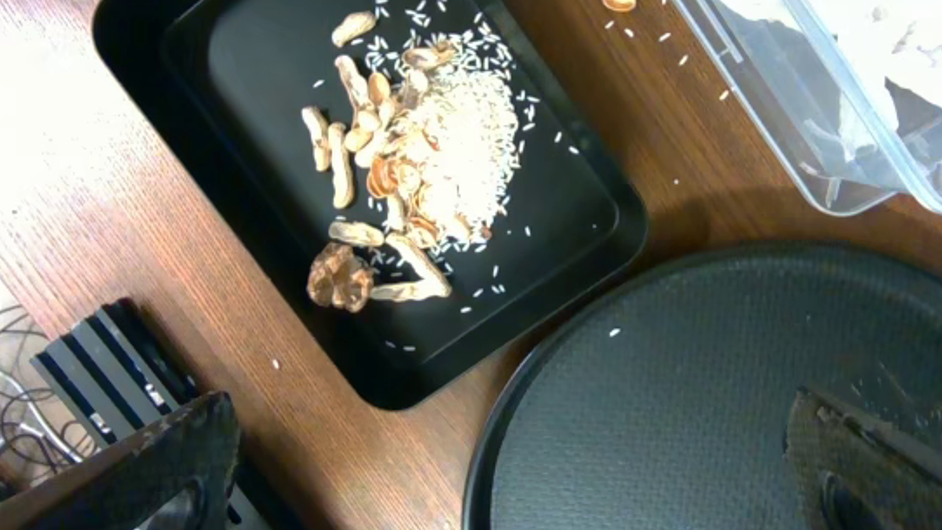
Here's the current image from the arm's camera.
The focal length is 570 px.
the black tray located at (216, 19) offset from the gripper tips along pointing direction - 27.3cm.
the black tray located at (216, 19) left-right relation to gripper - Left.
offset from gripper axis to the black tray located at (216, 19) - 17.6cm left, then 3.4cm up.
